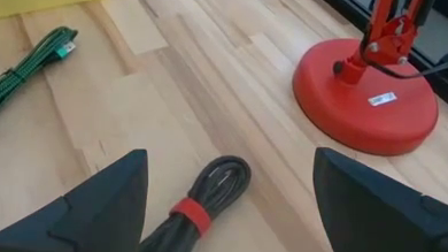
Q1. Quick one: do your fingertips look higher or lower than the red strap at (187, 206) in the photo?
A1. Higher.

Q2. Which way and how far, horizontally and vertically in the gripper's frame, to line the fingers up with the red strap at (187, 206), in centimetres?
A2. 1.9 centimetres to the left, 10.7 centimetres down.

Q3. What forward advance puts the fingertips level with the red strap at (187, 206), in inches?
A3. 4.9 inches.

